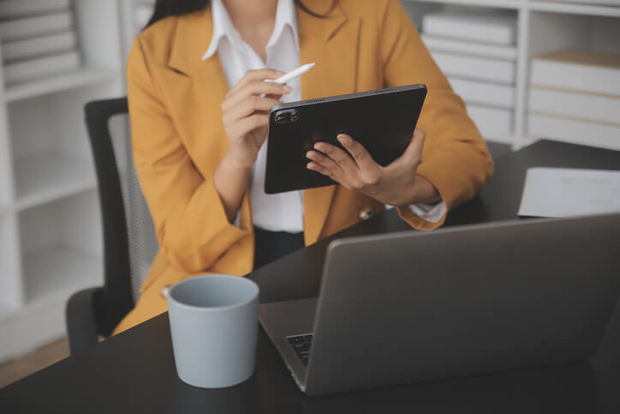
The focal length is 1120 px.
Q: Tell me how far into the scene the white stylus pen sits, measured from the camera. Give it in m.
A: 1.58
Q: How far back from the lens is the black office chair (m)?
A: 1.97
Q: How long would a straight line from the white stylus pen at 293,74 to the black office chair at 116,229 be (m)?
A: 0.55
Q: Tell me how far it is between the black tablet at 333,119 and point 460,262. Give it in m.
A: 0.39
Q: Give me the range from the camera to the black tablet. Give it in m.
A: 1.56
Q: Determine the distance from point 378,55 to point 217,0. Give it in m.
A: 0.30
